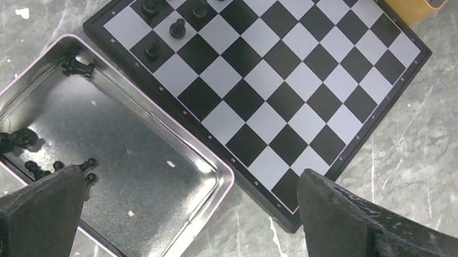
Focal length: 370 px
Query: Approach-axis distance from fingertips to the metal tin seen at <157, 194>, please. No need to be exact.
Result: Approx. 90 millimeters
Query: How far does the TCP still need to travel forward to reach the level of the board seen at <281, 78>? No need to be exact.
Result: Approx. 201 millimeters
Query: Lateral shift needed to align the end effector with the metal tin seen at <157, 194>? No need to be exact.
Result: 40 millimeters left
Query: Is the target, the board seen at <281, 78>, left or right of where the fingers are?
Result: Right
